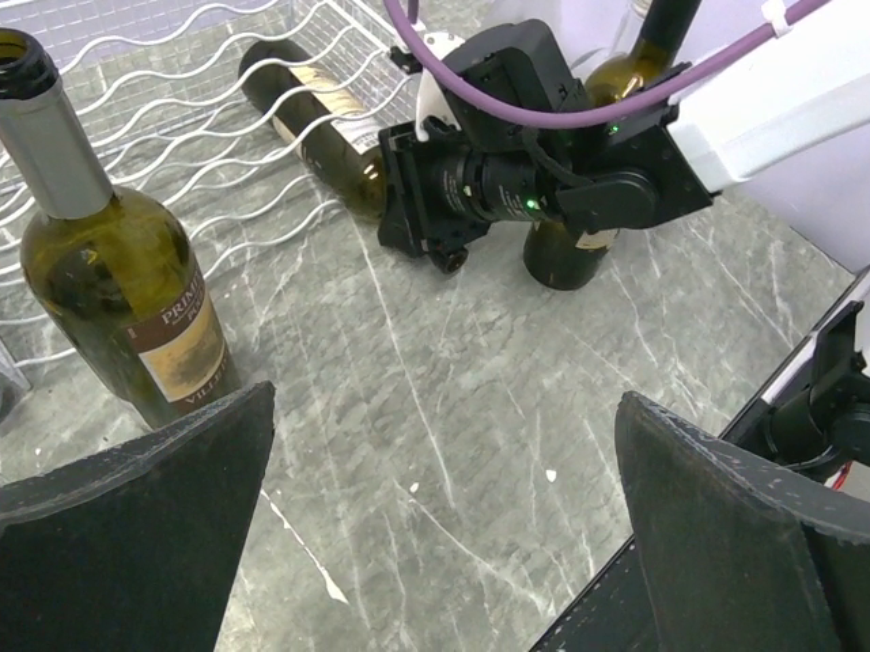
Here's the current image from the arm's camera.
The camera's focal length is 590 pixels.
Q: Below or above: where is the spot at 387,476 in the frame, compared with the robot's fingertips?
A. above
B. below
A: B
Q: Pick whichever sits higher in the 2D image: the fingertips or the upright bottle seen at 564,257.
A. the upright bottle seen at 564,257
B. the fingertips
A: A
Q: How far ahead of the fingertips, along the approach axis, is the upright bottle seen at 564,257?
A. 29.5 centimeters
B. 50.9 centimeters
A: A
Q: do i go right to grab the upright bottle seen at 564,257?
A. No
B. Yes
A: B
